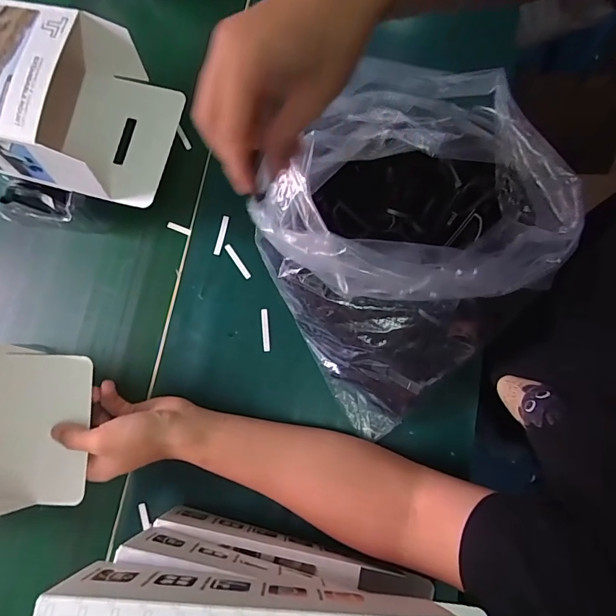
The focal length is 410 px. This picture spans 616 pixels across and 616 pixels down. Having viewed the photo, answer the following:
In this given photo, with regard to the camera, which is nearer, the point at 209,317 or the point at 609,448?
the point at 609,448

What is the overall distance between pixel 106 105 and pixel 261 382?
0.35 metres

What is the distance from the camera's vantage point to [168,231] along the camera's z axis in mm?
470

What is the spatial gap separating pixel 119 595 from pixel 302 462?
184mm

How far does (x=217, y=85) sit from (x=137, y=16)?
1.504 feet

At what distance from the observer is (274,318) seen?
0.44 m

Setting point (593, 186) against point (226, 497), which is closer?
point (226, 497)

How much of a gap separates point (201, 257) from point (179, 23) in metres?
0.34

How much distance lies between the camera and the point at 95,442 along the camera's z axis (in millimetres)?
341

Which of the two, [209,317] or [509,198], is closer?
[509,198]

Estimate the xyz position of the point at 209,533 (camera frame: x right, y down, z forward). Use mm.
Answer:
(-82, 188, 338)

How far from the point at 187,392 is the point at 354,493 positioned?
0.656ft

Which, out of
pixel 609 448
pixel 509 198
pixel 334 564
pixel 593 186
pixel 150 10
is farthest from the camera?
pixel 593 186

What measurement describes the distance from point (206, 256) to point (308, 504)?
0.27 meters

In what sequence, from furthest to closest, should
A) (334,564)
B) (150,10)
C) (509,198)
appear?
(150,10) > (509,198) > (334,564)

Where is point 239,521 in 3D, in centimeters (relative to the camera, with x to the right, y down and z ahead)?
(-6.7, 20.9, 39.7)

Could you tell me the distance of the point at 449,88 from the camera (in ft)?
1.27

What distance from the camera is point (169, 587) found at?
22.1 centimetres

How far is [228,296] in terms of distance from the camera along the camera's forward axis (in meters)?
0.45

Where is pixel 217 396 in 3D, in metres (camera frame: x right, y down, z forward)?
(-0.095, 0.093, 0.428)

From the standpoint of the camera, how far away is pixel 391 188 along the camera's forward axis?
17.65 inches

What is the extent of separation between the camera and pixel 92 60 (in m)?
0.42

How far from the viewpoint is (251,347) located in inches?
17.11
